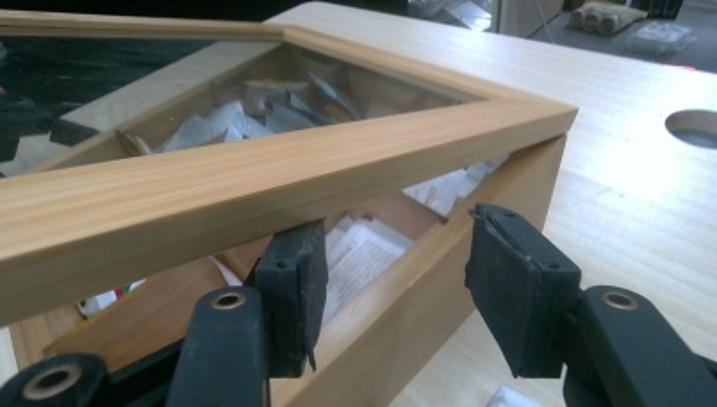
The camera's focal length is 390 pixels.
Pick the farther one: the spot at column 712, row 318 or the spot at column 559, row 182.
spot at column 559, row 182

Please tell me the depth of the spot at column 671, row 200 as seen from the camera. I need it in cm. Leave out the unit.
23.5

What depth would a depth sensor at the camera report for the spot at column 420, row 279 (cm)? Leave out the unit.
13.9

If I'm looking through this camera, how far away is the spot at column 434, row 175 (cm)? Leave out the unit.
11.4

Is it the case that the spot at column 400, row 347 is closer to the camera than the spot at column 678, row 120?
Yep

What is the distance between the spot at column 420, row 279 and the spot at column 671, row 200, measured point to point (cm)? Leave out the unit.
19.8

